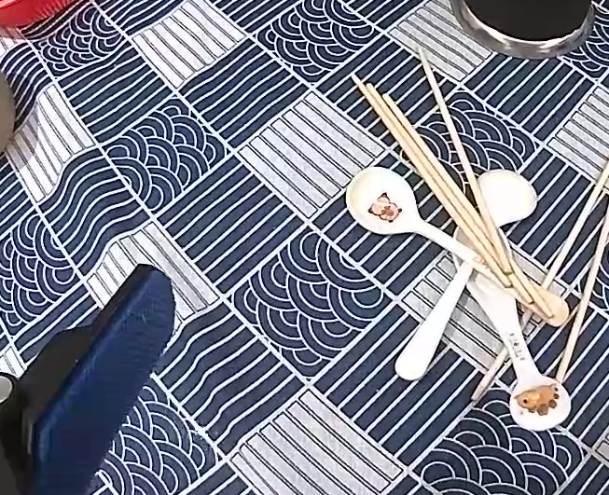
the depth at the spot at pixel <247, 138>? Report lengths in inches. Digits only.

15.6

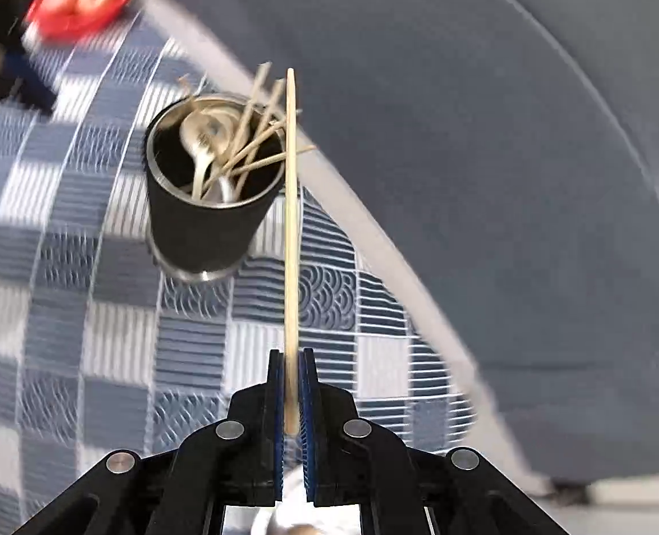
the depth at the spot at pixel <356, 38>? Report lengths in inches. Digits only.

11.6

